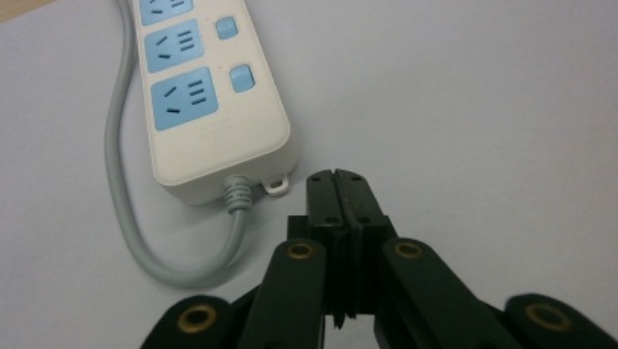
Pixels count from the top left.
Checking pixel (x=18, y=117) against pixel (x=248, y=50), the one with less depth is pixel (x=248, y=50).
Checking pixel (x=178, y=85) against pixel (x=415, y=14), the farther from the camera turns out to be pixel (x=415, y=14).
Seen from the camera, pixel (x=2, y=103) lies at a depth of 23.4 centimetres.
The distance between the lens and pixel (x=204, y=9) is 20.5 centimetres.
Seen from the camera, pixel (x=463, y=105) lies at a depth of 18.6 centimetres.
The vector from pixel (x=18, y=117) to pixel (x=248, y=50) has a length of 17.6 centimetres.
From pixel (x=178, y=85) to pixel (x=204, y=9) it is 6.0 centimetres.
